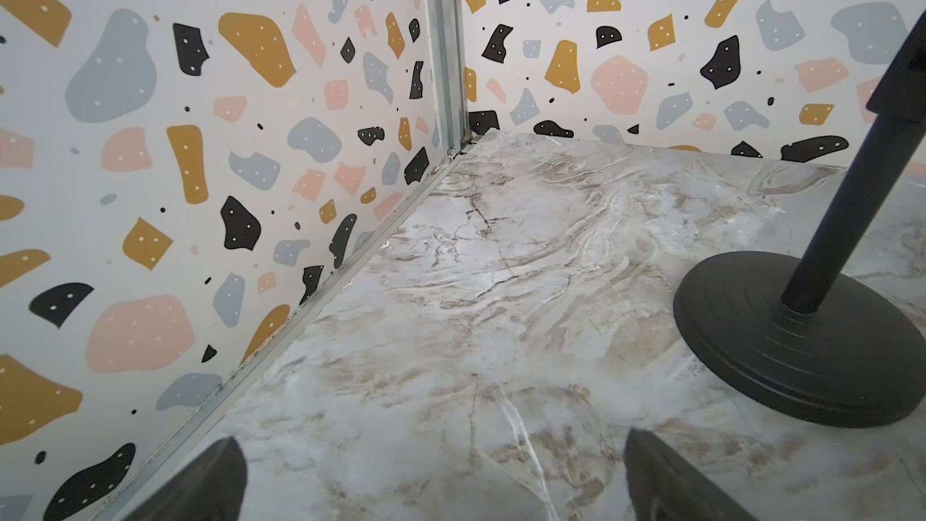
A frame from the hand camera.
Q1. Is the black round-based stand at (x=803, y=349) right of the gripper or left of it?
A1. From what I can see, right.

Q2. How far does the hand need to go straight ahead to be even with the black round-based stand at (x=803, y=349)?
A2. 93mm.

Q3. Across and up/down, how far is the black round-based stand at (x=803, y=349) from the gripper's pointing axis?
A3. It's 194mm to the right and 54mm down in the gripper's frame.

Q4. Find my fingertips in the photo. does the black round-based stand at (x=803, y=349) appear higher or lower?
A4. In the photo, the black round-based stand at (x=803, y=349) appears higher than the fingertips.

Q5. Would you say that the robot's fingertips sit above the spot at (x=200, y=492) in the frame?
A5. Yes.

